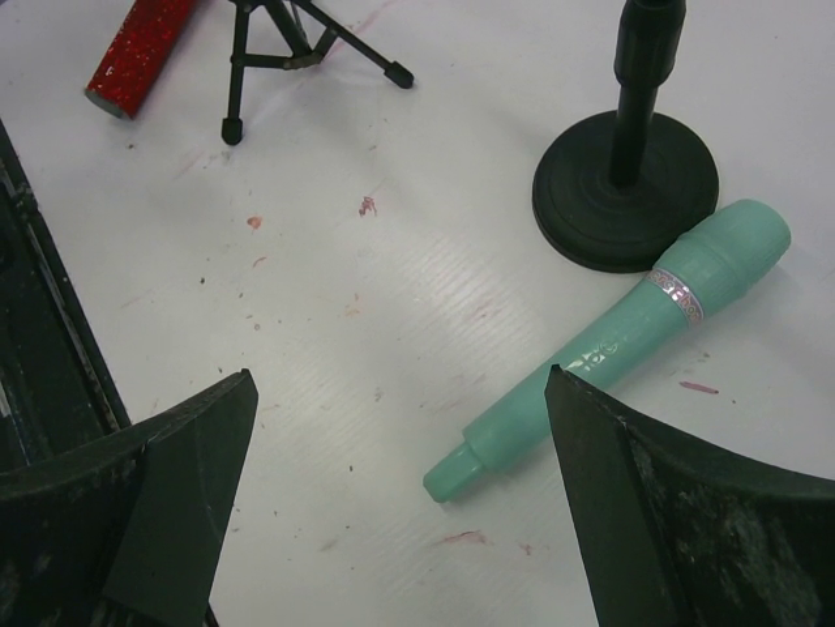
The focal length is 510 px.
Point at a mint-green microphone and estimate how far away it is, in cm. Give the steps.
Pixel: (720, 257)
Endpoints: (424, 478), (779, 215)
Apparent size = √((779 - 424)² + (478 - 215)²) = 442 px
True size ≈ 23.1 cm
Depth = focal length × true size / apparent size = 510 × 23.1 / 442 = 26.7 cm
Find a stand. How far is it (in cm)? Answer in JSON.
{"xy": [305, 55], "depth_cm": 40.2}
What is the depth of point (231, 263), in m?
0.389
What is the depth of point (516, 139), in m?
0.358
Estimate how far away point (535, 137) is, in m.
0.354
